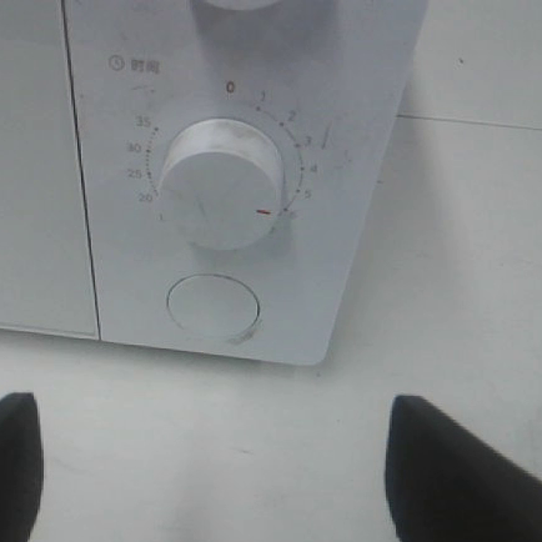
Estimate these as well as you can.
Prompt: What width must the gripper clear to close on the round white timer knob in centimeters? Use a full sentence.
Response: The round white timer knob is approximately 3.5 centimeters in width.

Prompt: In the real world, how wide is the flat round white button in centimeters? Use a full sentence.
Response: For the flat round white button, the width is 3.5 centimeters.

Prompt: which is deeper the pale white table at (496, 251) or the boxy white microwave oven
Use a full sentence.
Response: Of the pair the pale white table and the boxy white microwave oven, the one farther out is the pale white table.

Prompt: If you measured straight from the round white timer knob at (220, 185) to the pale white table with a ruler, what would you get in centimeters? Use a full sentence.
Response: Taking depth into account, the round white timer knob and the pale white table are 23.2 centimeters apart.

